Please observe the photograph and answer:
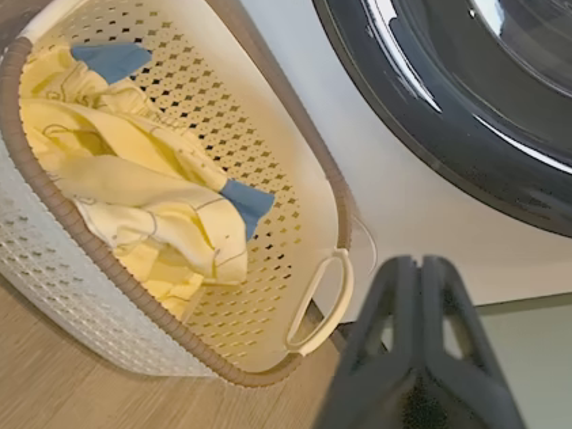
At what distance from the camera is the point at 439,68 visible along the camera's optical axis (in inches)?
18.37

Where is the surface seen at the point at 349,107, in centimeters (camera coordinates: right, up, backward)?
(5.4, 8.9, -55.8)

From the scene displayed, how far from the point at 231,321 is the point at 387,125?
0.207 meters

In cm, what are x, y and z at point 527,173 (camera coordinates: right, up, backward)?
(17.8, 2.9, -46.8)

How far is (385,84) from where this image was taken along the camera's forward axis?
1.587 ft

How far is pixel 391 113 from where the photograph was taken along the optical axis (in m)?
0.493

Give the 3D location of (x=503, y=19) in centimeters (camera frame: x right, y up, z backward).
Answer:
(15.7, 14.2, -46.0)

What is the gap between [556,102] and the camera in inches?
17.71

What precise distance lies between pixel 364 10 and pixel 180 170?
0.628ft

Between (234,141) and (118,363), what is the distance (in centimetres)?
20.4

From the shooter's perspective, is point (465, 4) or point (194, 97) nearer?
point (465, 4)

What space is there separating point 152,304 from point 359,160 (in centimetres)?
23.6

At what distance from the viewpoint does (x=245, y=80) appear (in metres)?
0.569

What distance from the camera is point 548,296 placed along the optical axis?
0.581 metres

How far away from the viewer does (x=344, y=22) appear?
471 mm

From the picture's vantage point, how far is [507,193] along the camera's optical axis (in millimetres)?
483

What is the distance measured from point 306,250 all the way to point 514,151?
0.211m

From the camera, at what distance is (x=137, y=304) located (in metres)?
0.427

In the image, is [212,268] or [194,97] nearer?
[212,268]

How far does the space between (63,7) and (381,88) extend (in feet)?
0.701
